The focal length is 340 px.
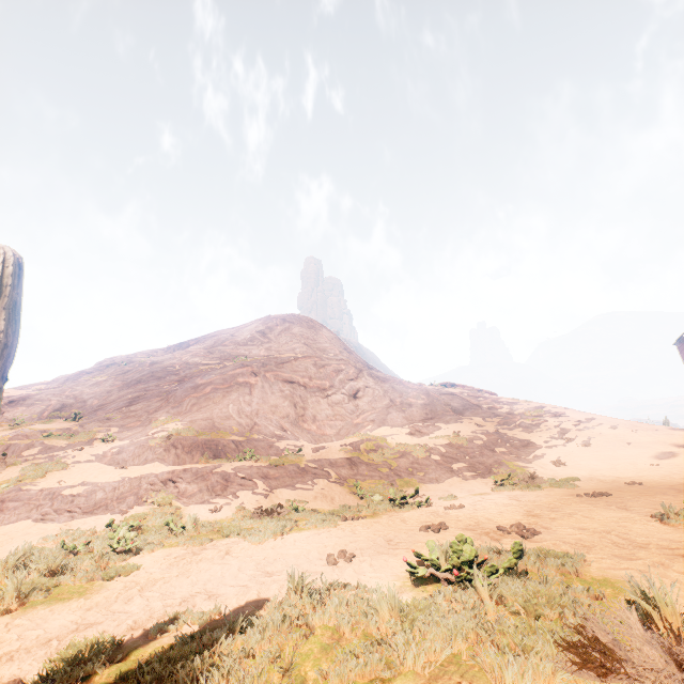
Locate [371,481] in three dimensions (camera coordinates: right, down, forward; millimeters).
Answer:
(1211, 5748, 14094)

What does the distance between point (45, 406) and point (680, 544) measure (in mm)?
35267

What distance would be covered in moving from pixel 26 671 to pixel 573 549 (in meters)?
6.67

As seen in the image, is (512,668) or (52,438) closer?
(512,668)

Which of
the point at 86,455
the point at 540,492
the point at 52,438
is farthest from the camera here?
the point at 52,438

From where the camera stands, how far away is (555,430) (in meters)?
19.8

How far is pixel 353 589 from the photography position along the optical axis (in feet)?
14.0

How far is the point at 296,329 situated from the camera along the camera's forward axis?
44.1m

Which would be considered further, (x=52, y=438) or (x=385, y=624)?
(x=52, y=438)

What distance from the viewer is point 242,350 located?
37.6 metres

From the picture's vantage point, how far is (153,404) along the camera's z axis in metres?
21.7

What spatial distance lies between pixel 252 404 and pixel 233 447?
509 cm

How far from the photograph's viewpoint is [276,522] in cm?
913

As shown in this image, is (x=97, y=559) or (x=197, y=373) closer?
(x=97, y=559)

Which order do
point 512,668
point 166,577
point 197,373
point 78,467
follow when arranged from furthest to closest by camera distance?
point 197,373 → point 78,467 → point 166,577 → point 512,668

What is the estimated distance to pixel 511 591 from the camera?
368 centimetres

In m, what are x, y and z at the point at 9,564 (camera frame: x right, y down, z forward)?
(-5.85, 3.92, 6.01)

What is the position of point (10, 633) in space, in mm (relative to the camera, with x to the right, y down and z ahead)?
(-3779, 3316, 3895)

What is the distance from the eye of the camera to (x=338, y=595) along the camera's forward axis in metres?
3.85

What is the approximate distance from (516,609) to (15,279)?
16.2 ft

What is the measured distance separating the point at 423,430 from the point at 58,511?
1729 cm

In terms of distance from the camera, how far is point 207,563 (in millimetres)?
6055

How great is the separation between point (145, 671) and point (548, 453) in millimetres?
18788
